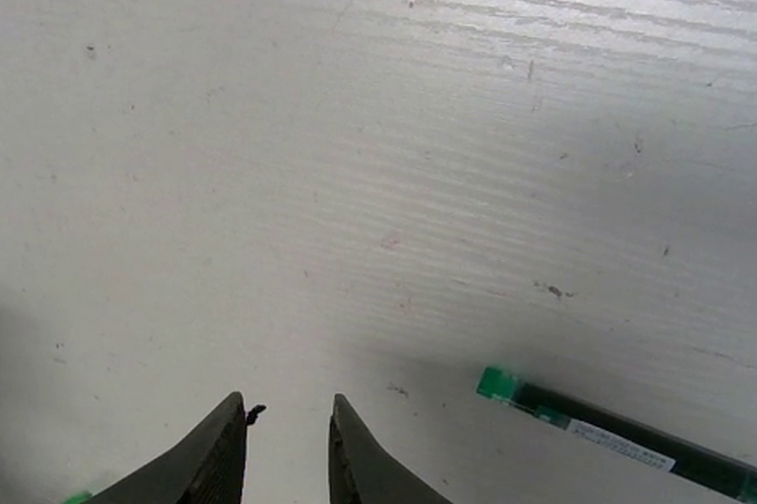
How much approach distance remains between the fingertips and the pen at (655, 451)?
Approximately 0.009 meters.
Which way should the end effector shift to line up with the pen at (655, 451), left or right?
Right, I think.
